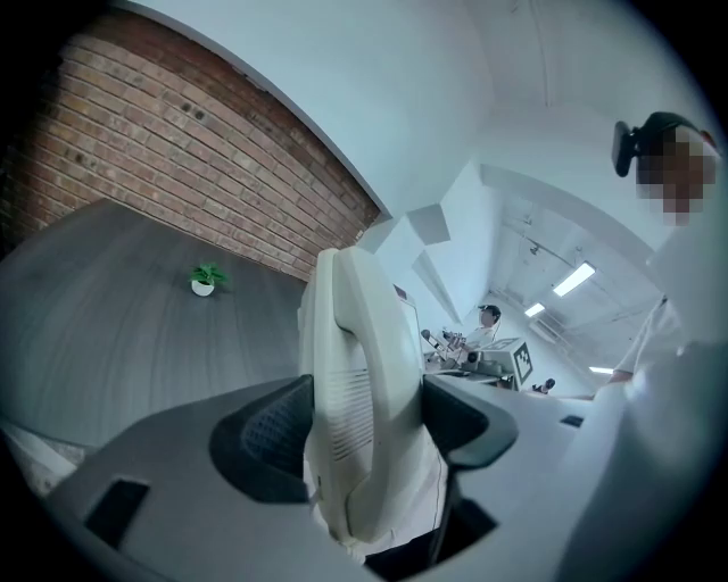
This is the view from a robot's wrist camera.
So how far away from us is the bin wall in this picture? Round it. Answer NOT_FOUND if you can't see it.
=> NOT_FOUND
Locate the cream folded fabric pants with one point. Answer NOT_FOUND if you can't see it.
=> NOT_FOUND
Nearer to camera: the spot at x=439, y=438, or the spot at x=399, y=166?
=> Should be the spot at x=439, y=438.
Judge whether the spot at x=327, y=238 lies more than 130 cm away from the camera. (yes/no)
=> No.
